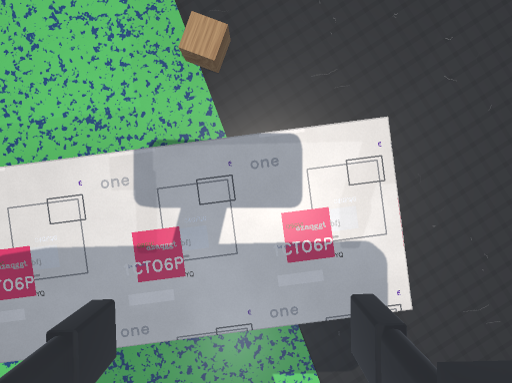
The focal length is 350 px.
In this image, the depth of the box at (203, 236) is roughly 18.7cm.
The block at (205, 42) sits 22.1cm from the camera.
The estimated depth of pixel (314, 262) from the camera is 18.7cm.
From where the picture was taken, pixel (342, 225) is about 18.7cm away.
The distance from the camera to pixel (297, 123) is 24.8cm.
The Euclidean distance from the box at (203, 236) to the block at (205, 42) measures 12.2cm.
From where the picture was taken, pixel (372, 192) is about 18.7cm away.
